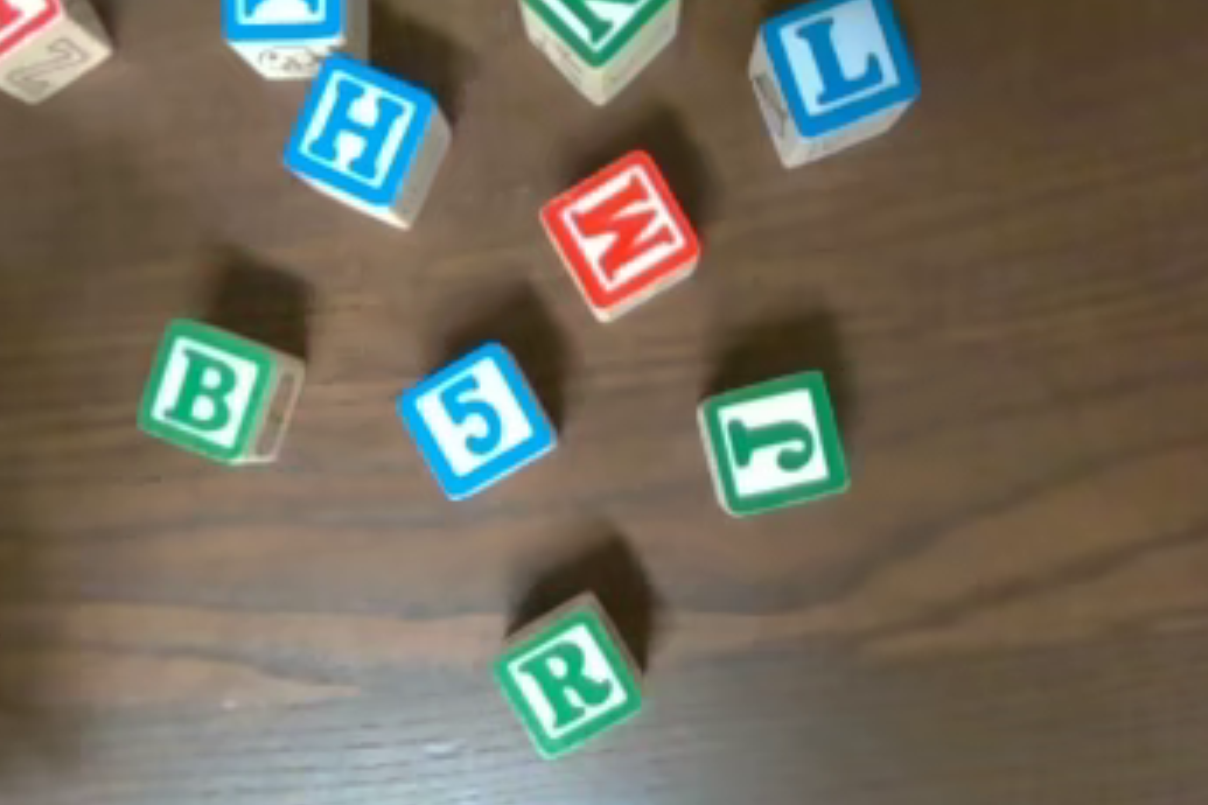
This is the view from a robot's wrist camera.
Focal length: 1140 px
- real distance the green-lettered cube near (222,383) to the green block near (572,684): 0.118 m
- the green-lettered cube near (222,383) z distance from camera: 0.291 m
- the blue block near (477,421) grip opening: 0.032 m
